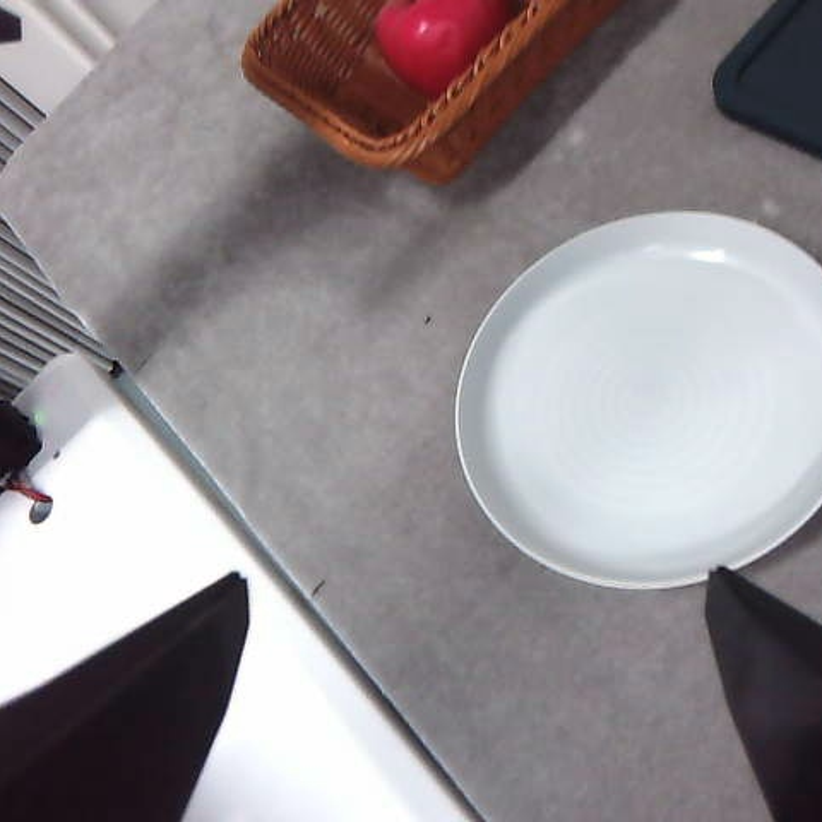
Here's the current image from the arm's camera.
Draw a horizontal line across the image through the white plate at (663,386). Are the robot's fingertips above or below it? Below.
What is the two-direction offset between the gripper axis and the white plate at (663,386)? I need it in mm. 88 mm right, then 50 mm down.
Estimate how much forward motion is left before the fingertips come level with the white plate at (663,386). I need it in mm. 241 mm.
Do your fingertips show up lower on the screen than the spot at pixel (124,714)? No.
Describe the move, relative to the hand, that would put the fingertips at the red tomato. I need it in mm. 26 mm left, then 109 mm up, then 381 mm forward.
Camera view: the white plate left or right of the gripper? Right.
